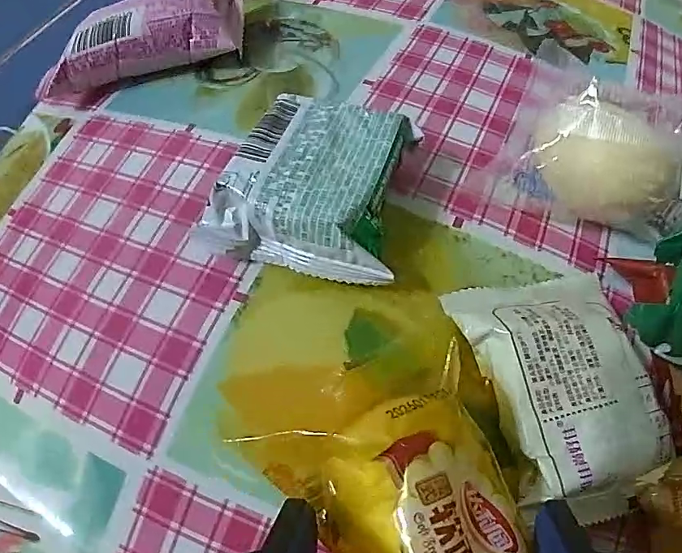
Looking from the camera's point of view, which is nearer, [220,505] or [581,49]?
[220,505]

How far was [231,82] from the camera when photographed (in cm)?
22.9

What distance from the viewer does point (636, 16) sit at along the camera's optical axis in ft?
0.927

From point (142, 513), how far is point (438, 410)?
0.098 m

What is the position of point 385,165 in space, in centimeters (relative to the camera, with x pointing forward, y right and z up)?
(16.6, 1.4, 3.8)

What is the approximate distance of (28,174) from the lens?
205 mm

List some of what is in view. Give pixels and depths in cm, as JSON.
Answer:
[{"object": "yellow bread bag", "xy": [432, 516], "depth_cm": 9.1}]

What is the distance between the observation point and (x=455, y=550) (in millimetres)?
87

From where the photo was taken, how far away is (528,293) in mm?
168

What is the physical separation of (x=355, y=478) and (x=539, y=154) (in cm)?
13.7

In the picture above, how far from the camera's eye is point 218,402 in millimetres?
152

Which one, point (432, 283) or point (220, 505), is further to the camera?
point (432, 283)

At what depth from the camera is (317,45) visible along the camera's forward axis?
244 mm

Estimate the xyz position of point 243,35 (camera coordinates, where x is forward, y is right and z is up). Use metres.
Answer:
(0.228, -0.052, 0.123)

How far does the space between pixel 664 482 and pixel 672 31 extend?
1.105 feet

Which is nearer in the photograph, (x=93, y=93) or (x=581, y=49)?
(x=93, y=93)

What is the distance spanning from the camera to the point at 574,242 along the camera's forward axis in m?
0.185
